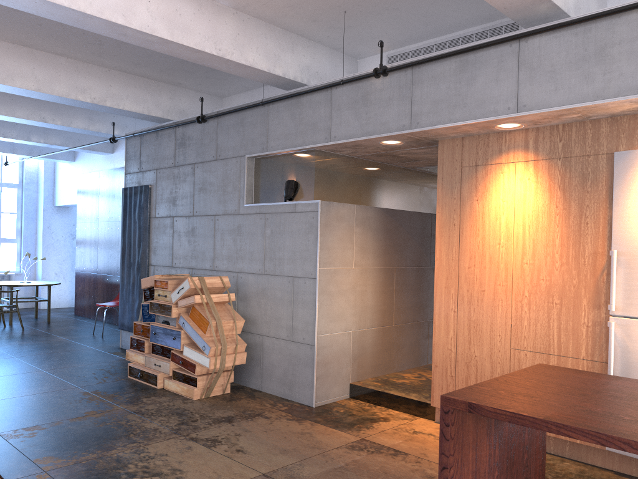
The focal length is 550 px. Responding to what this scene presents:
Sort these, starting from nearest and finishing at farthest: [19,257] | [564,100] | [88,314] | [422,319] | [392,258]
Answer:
[564,100] → [392,258] → [422,319] → [88,314] → [19,257]

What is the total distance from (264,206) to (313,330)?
156 centimetres

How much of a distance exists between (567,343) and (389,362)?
258 centimetres

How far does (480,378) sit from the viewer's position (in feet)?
16.3

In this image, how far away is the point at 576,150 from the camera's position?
14.5 ft

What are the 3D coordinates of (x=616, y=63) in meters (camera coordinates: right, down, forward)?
(1.87, -1.28, 3.76)

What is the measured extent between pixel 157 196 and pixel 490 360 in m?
5.31

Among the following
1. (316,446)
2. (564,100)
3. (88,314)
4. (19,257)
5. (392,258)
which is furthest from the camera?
(19,257)

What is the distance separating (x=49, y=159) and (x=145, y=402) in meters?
8.88

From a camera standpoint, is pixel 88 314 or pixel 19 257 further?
pixel 19 257

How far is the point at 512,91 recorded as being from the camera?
4274mm

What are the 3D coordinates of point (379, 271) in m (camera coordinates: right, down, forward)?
(0.43, 0.23, 6.45)

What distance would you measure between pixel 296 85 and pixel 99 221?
7224 mm

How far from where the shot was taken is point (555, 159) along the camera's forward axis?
14.9ft

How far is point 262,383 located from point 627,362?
3.79 meters

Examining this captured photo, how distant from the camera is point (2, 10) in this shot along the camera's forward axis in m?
5.60

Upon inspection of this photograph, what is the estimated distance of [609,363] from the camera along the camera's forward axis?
414 cm

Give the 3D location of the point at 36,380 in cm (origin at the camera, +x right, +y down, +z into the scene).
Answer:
(-360, 152, 650)

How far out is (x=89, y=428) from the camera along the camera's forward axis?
16.0 ft

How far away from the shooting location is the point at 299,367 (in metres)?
5.87

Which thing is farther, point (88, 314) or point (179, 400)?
point (88, 314)

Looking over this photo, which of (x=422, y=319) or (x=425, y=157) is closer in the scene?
(x=425, y=157)

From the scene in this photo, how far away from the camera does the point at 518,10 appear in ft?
13.6
